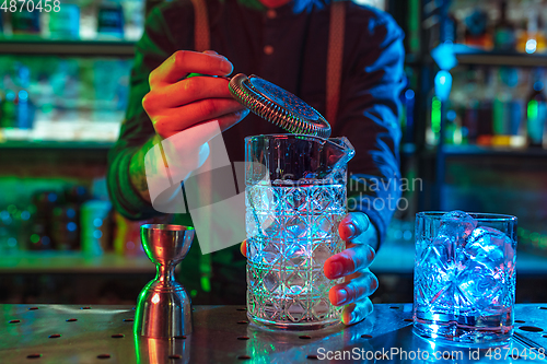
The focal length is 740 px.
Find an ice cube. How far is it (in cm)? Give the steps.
Pixel: (487, 267)
Edges: (481, 308), (492, 229)
Span in the image = sqrt((492 - 481)**2 + (308 - 229)**2) = 80 px
Physical span ~ 6.1 cm
Distance from the camera = focal length * physical span / span in the image = 740 * 6.1 / 80 = 56.4 cm
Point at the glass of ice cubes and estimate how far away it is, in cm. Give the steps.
Pixel: (464, 277)
Edges: (464, 212), (466, 345)
Span in the image = sqrt((466 - 464)**2 + (345 - 212)**2) = 133 px
Physical span ~ 10.2 cm
Distance from the camera = focal length * physical span / span in the image = 740 * 10.2 / 133 = 56.8 cm
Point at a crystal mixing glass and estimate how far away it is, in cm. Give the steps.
Pixel: (293, 226)
Edges: (287, 327), (298, 134)
Span in the image = sqrt((298 - 287)**2 + (327 - 134)**2) = 193 px
Physical span ~ 15.6 cm
Distance from the camera = focal length * physical span / span in the image = 740 * 15.6 / 193 = 59.8 cm
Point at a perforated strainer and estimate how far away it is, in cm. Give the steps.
Pixel: (278, 106)
Edges: (230, 80), (329, 133)
Span in the image = sqrt((329 - 230)**2 + (133 - 80)**2) = 112 px
Physical span ~ 8.8 cm
Distance from the camera = focal length * physical span / span in the image = 740 * 8.8 / 112 = 58.1 cm
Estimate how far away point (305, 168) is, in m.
0.591
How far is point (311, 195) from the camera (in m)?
0.600
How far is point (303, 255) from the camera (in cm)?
59.8
